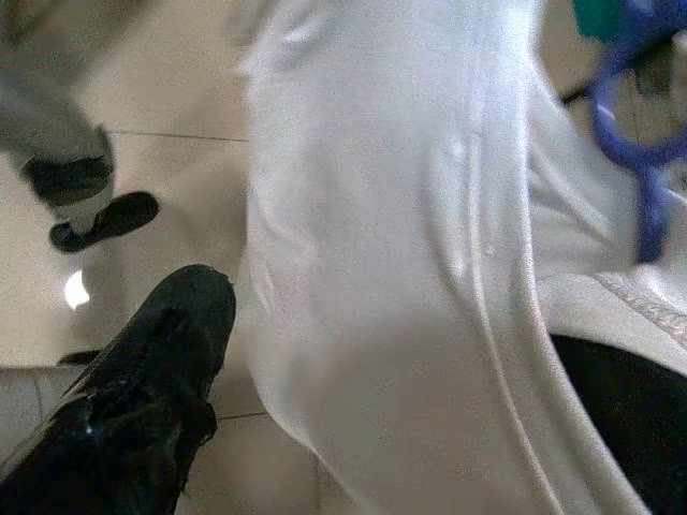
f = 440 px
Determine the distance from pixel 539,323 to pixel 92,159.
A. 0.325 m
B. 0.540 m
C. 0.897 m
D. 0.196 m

B

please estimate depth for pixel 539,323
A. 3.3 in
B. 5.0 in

A

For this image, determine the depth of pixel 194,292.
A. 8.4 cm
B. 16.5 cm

A

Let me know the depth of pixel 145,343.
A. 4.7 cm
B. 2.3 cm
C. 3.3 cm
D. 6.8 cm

D

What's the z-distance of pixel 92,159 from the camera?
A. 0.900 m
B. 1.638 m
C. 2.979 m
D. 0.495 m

D

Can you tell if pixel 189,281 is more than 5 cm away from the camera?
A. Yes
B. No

A

